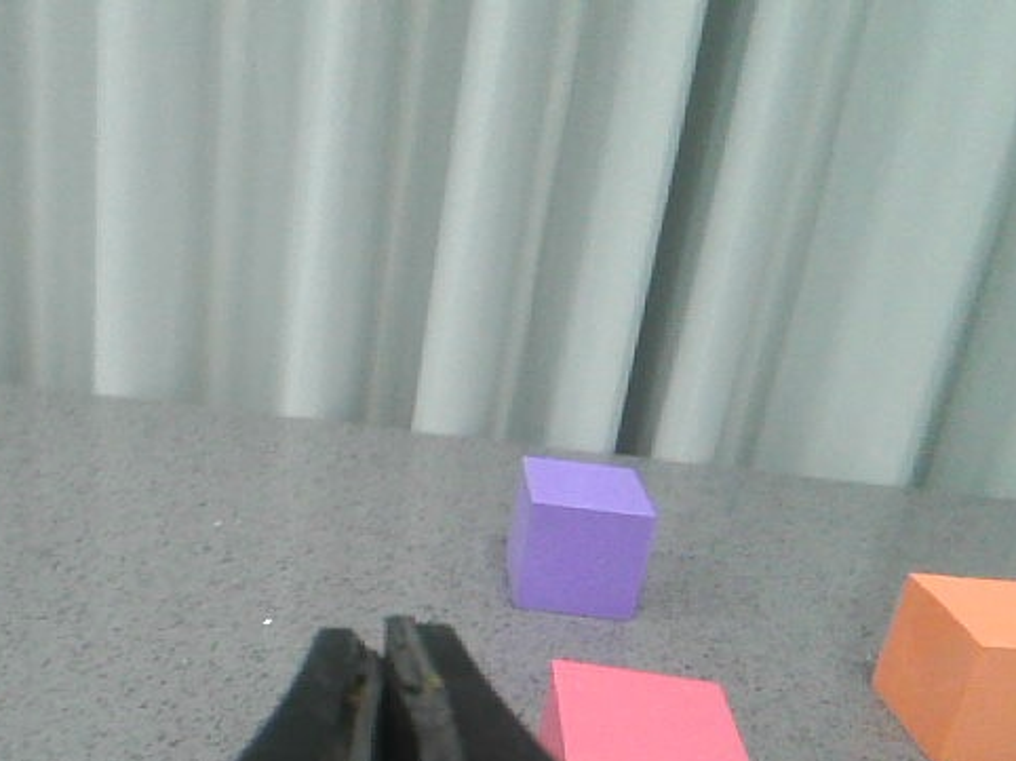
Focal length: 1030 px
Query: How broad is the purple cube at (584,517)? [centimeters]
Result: The purple cube at (584,517): about 6.9 cm.
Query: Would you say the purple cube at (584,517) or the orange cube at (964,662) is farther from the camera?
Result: The purple cube, by depth.
